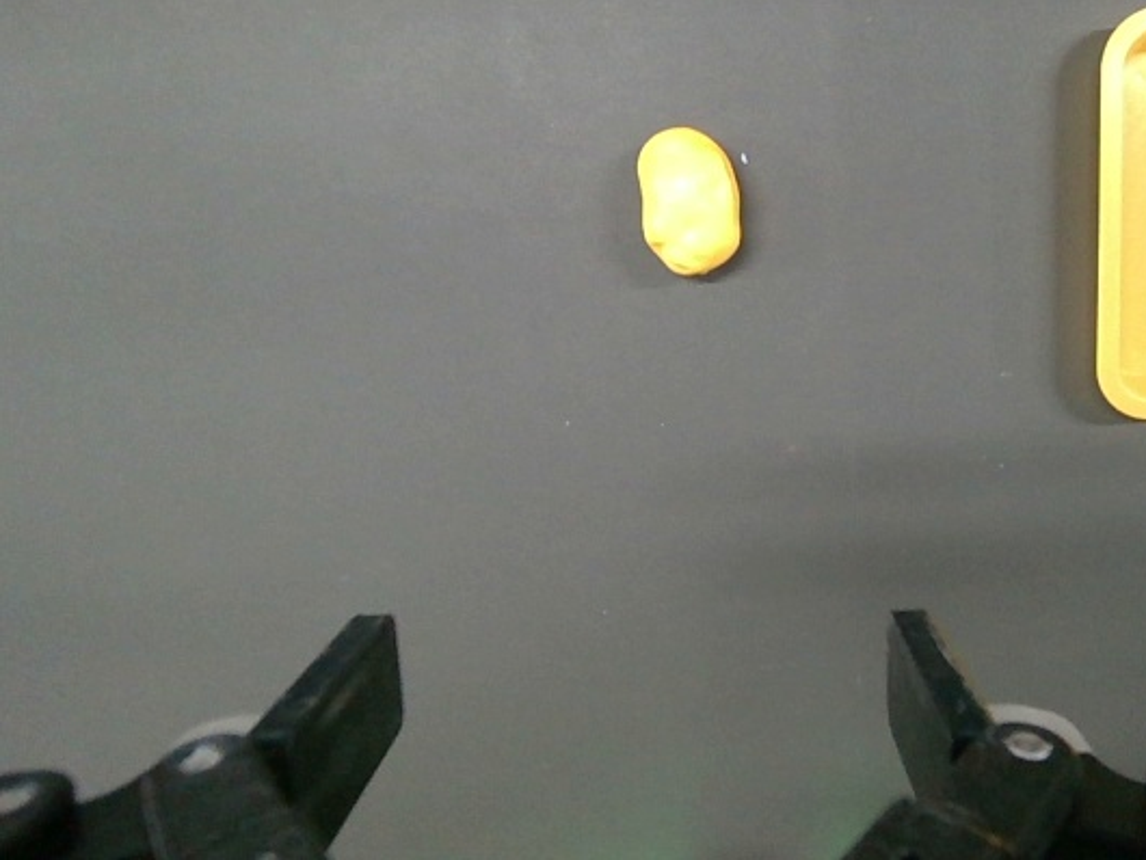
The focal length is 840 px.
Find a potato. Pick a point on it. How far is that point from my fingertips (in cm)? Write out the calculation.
Where the fingertips would meet: at (646, 667), depth ≈ 16.4 cm
Potato: at (693, 202), depth ≈ 52.1 cm
Ahead = object depth - fingertip depth = 52.1 - 16.4 = 35.7 cm
Right of the fingertips ≈ 0.7 cm
Down from the fingertips ≈ -15.5 cm
Total distance = √(ahead² + right² + down²) = √(35.7² + 0.7² + (-15.5)²) = 38.9 cm
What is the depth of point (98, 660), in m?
0.636
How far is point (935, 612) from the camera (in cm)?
60.6
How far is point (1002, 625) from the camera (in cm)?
60.6
